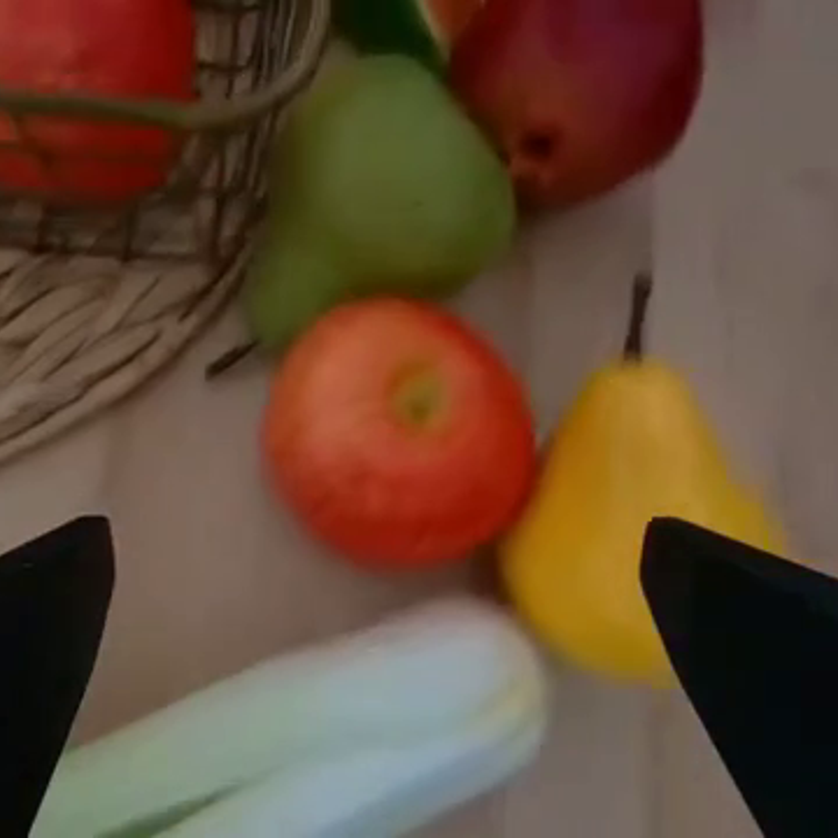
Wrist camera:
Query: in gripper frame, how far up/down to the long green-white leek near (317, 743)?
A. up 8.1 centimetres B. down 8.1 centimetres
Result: B
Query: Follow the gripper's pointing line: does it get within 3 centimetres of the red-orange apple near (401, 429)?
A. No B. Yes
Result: B
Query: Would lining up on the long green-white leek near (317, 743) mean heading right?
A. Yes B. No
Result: B
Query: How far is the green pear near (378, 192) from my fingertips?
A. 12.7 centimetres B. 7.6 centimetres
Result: A
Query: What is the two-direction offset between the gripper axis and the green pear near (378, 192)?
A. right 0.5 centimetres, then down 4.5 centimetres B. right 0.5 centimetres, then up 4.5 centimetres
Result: B
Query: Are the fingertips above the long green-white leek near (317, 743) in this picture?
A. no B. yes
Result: B
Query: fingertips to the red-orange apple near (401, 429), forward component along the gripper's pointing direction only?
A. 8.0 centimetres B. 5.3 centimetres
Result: A
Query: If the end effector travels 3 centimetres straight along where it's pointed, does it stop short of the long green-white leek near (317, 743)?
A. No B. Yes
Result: B
